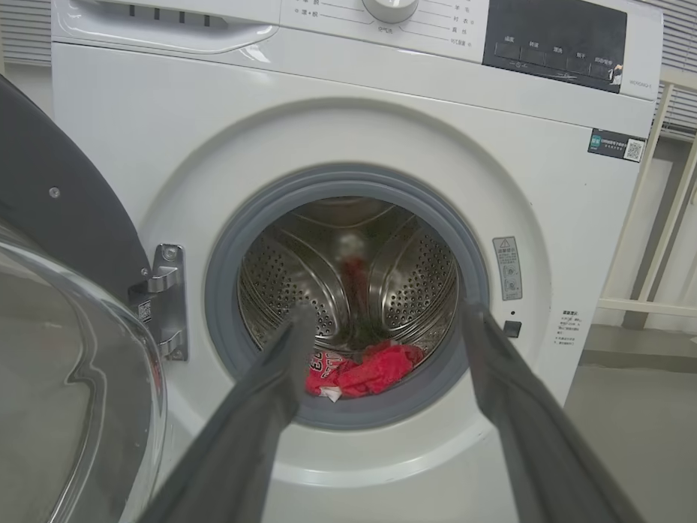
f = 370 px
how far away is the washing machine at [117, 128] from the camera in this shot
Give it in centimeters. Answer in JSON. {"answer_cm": 37.0}
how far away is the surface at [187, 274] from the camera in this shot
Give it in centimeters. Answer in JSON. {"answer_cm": 42.8}
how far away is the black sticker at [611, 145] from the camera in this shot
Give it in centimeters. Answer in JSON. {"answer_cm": 36.7}
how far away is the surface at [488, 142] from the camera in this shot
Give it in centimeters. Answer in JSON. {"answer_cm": 36.9}
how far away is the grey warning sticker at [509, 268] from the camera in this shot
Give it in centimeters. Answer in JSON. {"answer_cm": 42.3}
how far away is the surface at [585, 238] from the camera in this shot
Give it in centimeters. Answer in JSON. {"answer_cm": 39.5}
